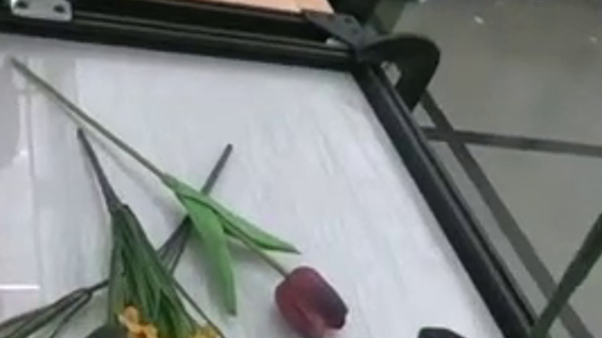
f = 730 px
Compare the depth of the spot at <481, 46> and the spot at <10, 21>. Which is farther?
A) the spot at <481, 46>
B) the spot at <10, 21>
A
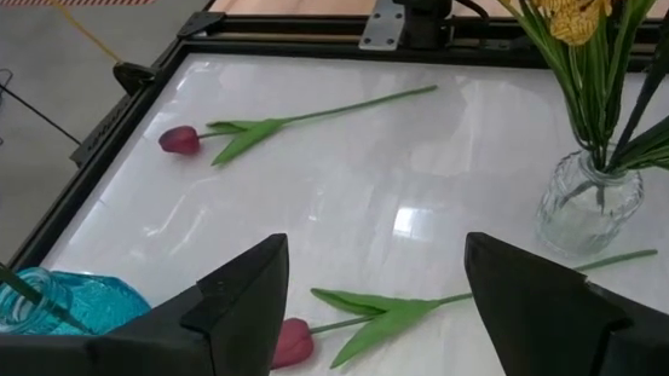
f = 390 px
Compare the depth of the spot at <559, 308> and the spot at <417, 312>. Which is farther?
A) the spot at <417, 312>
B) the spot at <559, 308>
A
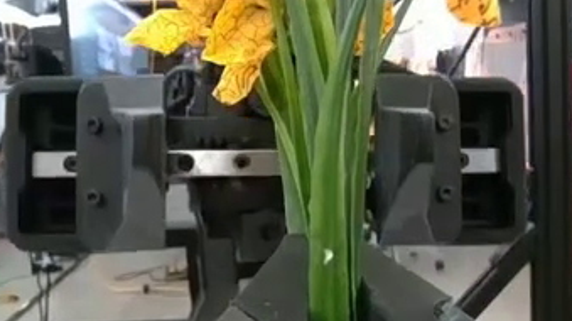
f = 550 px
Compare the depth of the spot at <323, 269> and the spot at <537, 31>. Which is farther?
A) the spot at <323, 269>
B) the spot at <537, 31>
B
